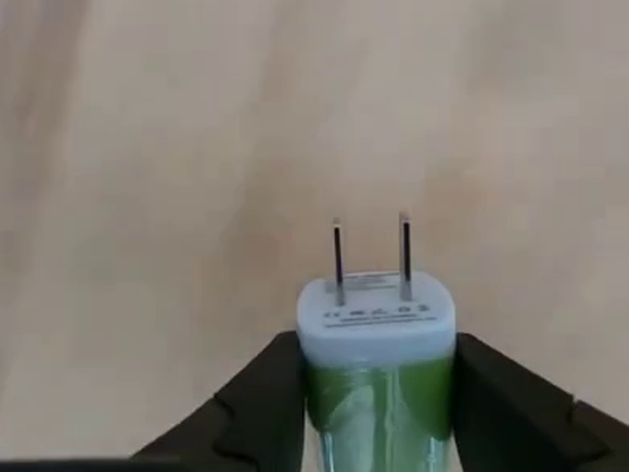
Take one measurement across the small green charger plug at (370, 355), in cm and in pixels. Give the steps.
Physical span ≈ 2.6 cm
Edges: (306, 365), (456, 343)
Span in the image = √((456 − 306)² + (365 − 343)²) = 152 px
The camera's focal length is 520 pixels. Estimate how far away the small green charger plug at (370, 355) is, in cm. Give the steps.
Distance = focal length × physical span ÷ span in the image = 520 × 2.6 ÷ 152 = 8.9 cm
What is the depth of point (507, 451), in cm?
7.5
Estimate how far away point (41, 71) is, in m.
0.12
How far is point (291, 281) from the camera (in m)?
0.14
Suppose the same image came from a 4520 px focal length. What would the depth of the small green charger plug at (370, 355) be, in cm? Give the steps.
Distance = focal length × physical span ÷ span in the image = 4520 × 2.6 ÷ 152 = 77.3 cm
